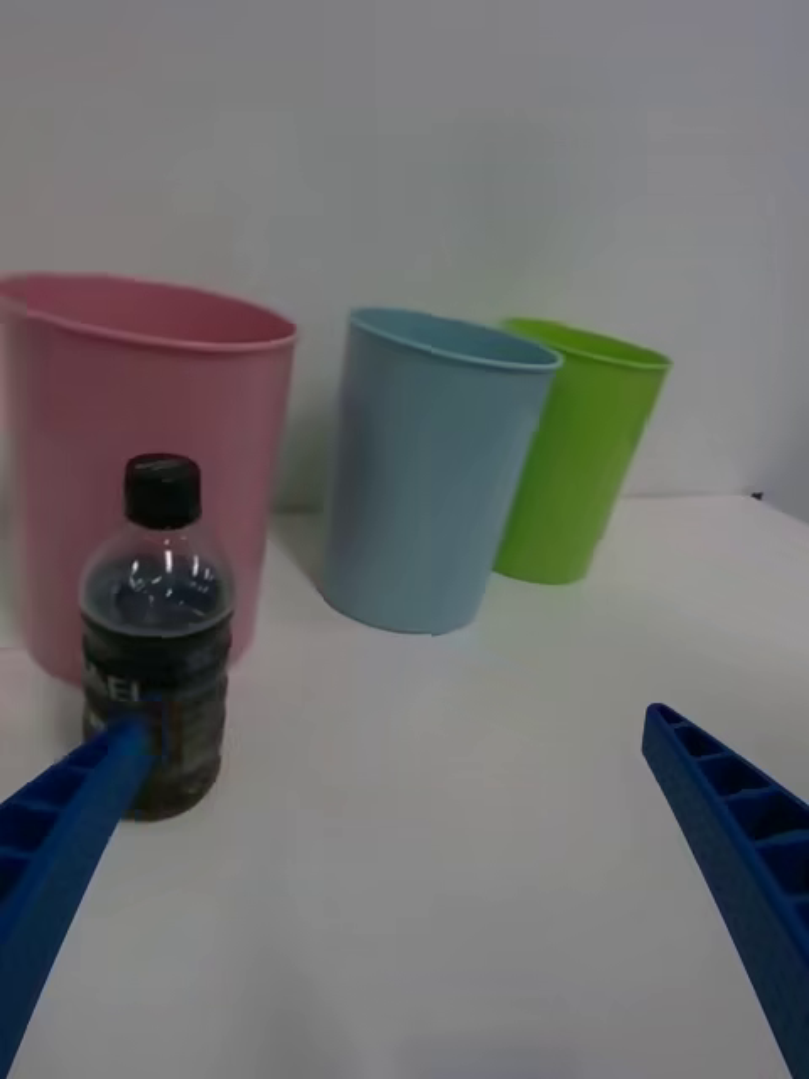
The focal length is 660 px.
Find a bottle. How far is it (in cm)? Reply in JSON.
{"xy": [155, 616], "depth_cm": 27.8}
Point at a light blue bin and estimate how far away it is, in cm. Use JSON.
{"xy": [433, 444], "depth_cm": 45.4}
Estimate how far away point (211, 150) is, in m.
0.49
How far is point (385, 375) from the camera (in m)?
0.45
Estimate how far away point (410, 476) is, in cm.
46.8
